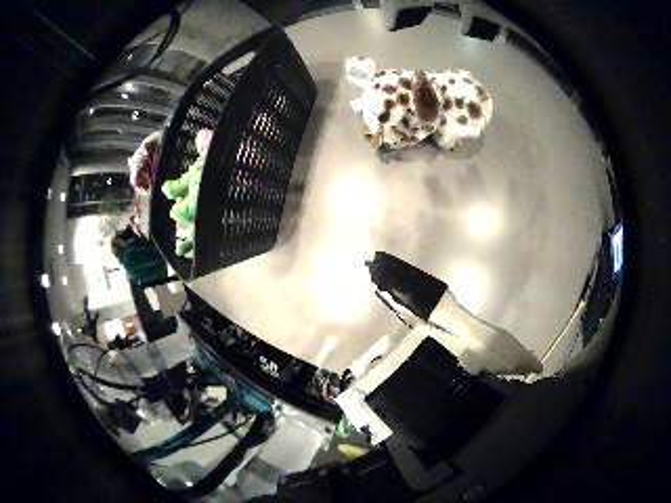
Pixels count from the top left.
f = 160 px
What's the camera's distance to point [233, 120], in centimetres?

~10.6 cm.

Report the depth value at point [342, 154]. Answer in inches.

~7.8 in.

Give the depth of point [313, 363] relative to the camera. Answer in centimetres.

~25.4 cm.

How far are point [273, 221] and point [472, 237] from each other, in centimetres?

~27.2 cm.

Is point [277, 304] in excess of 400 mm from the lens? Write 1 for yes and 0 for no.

0

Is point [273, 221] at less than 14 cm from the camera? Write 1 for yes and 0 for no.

0

